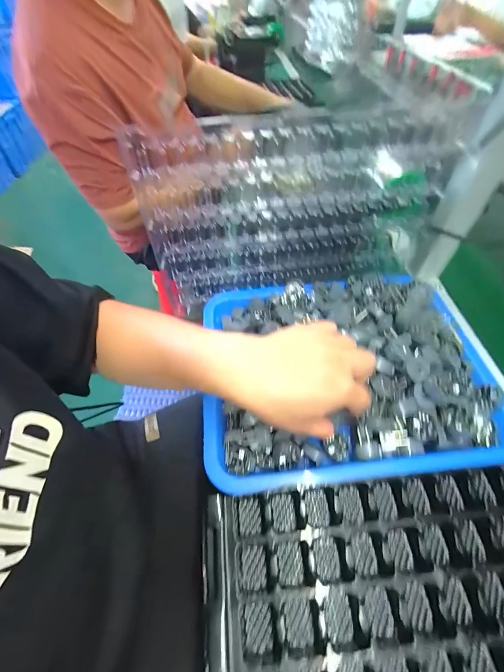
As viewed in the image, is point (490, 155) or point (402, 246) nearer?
point (490, 155)

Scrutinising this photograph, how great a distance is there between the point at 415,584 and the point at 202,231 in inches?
16.31

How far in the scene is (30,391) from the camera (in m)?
0.245

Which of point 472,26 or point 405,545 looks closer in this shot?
point 405,545

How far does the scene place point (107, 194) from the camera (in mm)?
561

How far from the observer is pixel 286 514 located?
0.927 ft

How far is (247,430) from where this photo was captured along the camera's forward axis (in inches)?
11.76

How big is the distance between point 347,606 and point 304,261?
0.385 m

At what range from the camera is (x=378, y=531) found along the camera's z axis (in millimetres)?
255

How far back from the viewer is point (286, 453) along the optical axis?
297mm

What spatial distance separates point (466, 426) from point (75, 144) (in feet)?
2.367

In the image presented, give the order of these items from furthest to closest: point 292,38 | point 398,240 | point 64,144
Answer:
point 292,38
point 64,144
point 398,240

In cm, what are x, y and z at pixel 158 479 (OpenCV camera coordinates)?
(-13.4, 20.2, 41.7)

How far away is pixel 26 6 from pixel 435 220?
2.239ft

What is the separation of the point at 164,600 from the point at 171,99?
2.871 feet

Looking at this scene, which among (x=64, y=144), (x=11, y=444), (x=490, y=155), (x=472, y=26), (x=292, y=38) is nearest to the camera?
(x=11, y=444)

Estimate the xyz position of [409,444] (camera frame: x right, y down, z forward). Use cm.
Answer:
(15.8, 10.8, 29.4)

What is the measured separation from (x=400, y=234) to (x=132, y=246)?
2.371 ft

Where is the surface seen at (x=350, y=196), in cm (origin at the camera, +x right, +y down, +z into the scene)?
(12.4, -17.6, 36.5)

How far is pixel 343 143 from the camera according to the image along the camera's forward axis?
324 mm

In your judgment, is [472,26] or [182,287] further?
[472,26]

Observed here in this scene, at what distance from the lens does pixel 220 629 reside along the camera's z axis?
0.720 feet

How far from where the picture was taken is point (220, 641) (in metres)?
0.216
